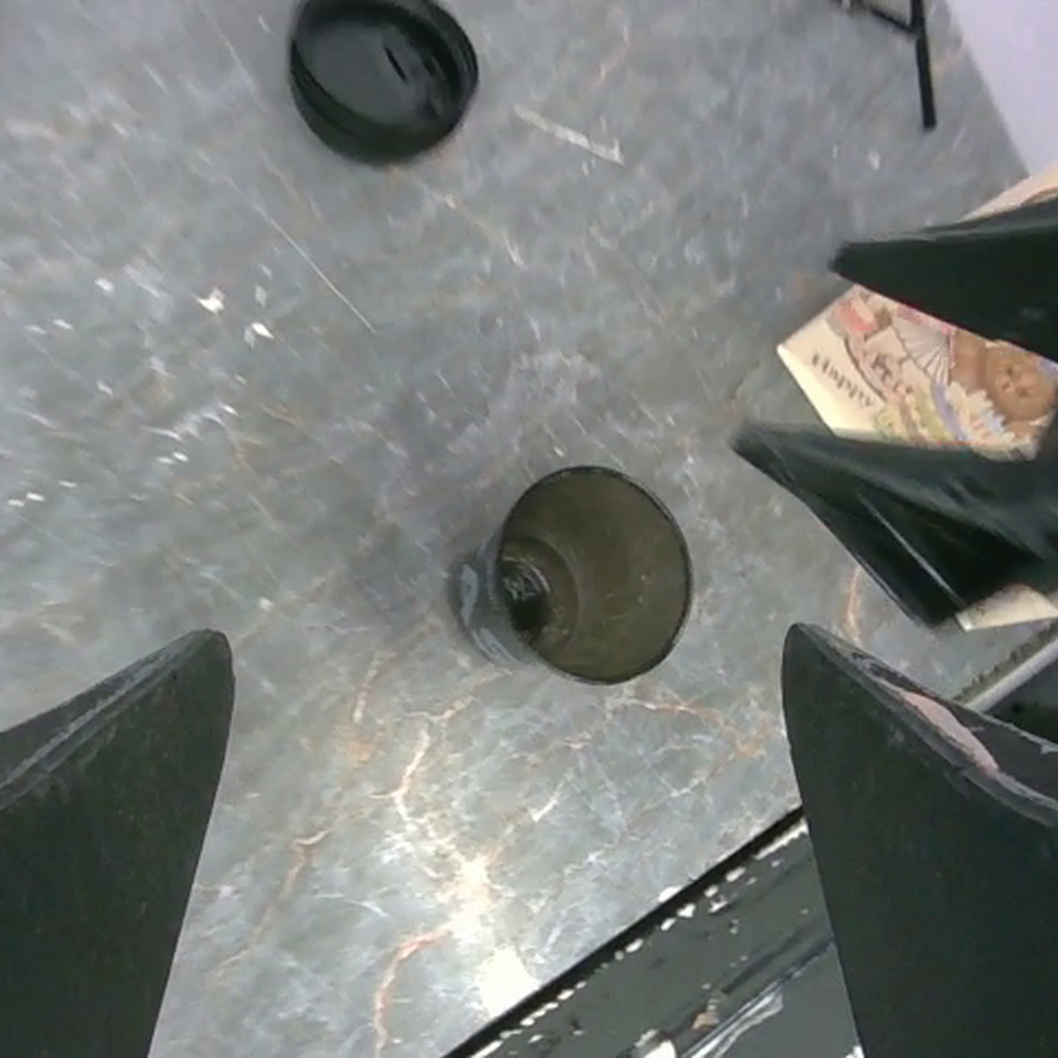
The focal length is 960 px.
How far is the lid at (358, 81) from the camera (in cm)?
48.3
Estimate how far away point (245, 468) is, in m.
0.43
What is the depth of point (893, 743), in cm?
10.4
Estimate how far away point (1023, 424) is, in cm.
47.7
